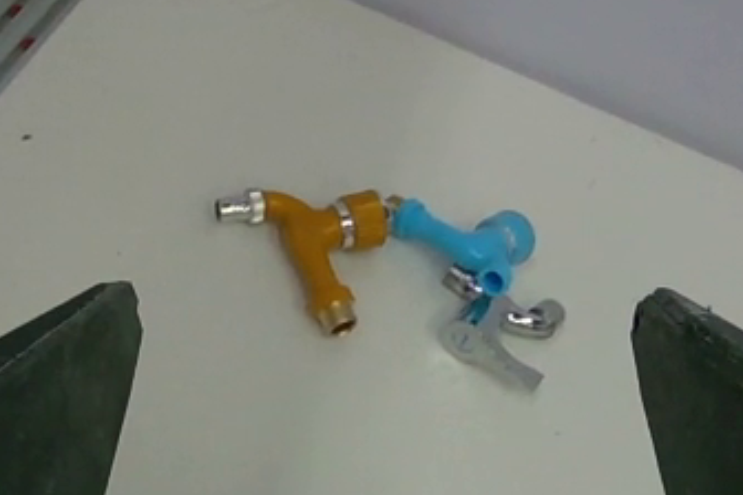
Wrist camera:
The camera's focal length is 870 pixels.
I need to move sideways to line up with the orange faucet at [352, 222], and the move is 0.019 m to the left.
Taken left-right from the claw, the light blue faucet at [500, 244] is located 0.078 m to the right.
Depth-wise, along the approach, the orange faucet at [352, 222] lies in front of the fingers by 0.263 m.
